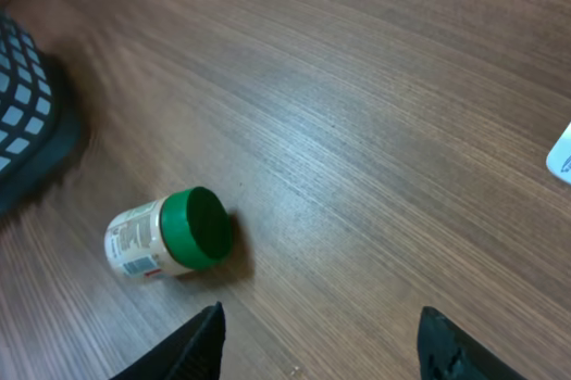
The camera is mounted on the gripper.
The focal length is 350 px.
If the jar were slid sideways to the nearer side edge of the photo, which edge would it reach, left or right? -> left
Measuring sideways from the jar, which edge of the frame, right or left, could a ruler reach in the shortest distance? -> left
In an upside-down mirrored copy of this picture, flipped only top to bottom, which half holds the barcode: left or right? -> left
